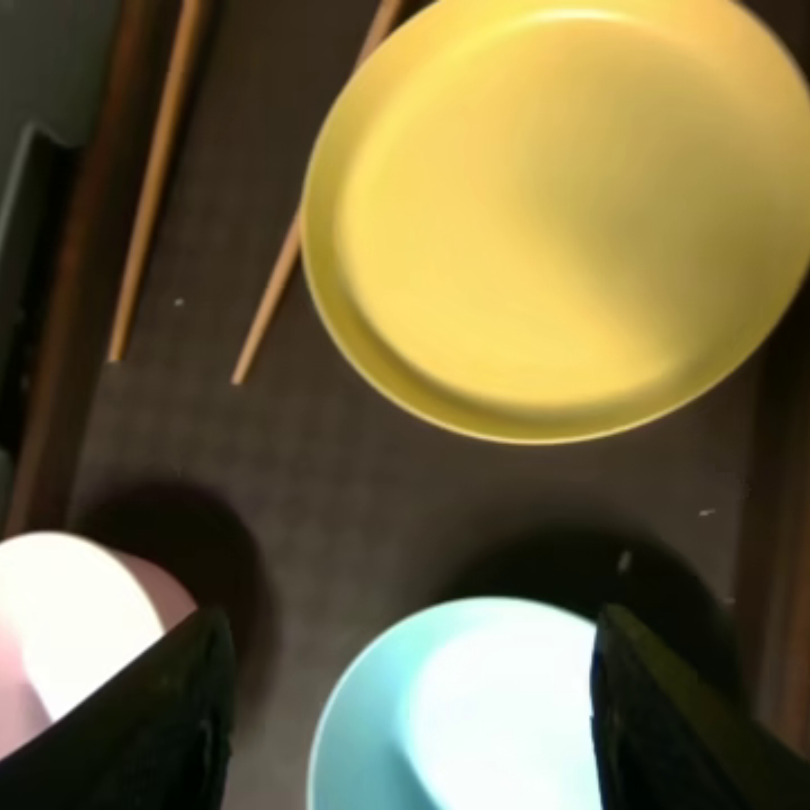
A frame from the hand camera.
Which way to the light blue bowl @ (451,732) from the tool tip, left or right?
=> Right
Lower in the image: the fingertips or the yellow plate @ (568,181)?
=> The fingertips
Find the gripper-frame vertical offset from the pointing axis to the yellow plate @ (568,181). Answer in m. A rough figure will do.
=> Up: 0.03 metres
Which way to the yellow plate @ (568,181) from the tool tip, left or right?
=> Right
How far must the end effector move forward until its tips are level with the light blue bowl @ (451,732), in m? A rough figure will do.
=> About 0.11 metres
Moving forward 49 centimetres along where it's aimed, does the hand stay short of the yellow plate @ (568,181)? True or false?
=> False
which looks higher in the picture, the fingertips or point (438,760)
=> The fingertips
